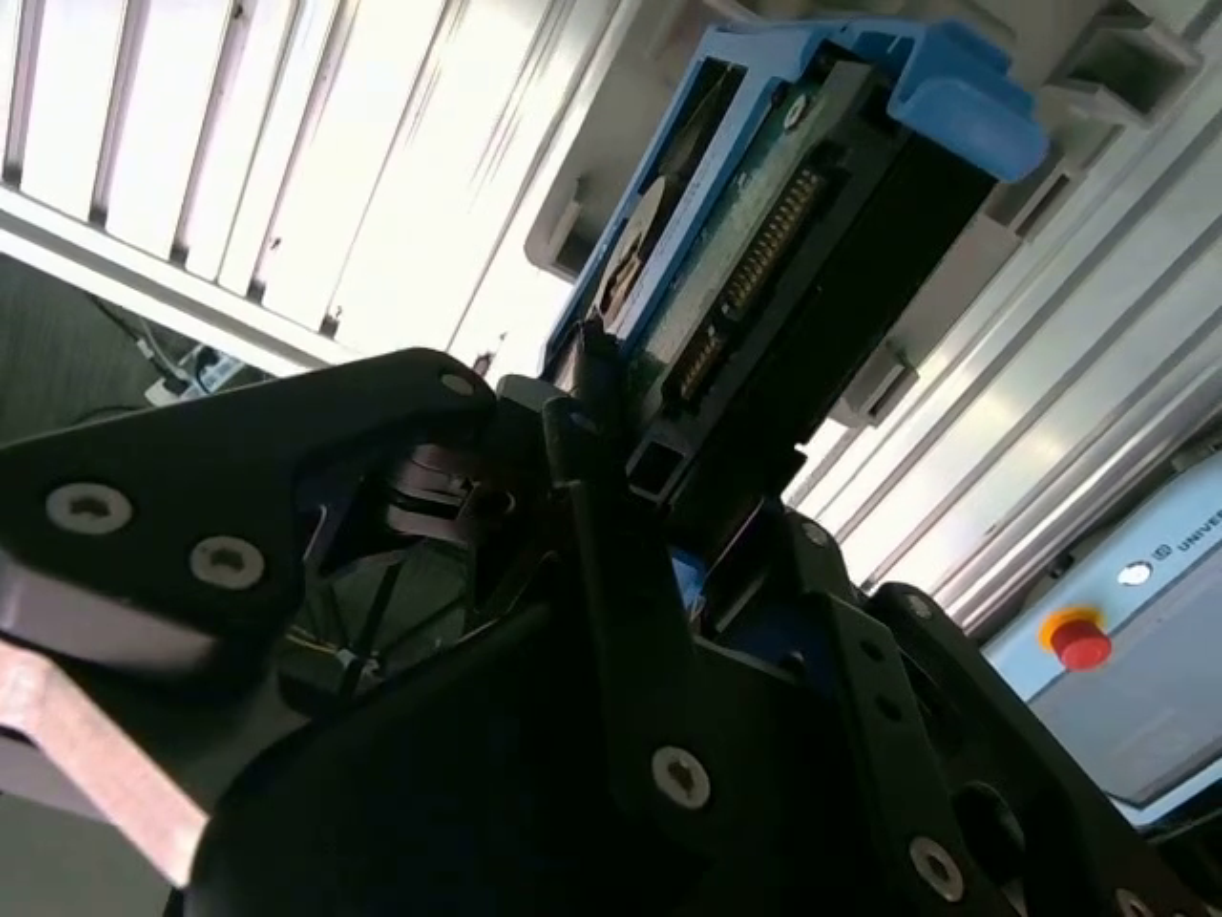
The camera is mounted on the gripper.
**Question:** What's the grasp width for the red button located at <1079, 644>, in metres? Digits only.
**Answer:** 0.027

